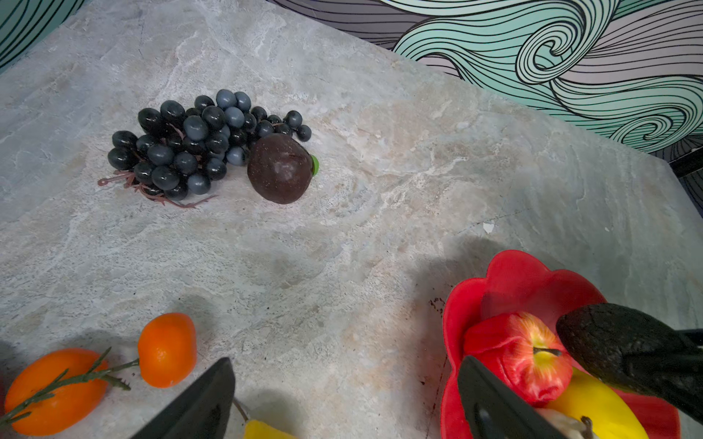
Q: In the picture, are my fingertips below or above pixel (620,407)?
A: above
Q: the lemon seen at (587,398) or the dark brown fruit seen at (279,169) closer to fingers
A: dark brown fruit
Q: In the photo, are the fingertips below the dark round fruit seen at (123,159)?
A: yes
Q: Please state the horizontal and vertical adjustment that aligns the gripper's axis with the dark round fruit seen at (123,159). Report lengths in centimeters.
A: 18 left, 4 up
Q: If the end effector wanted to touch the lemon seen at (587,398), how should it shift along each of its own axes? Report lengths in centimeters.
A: 20 right, 12 down, 6 forward
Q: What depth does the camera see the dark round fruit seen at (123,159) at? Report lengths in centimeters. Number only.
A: 21
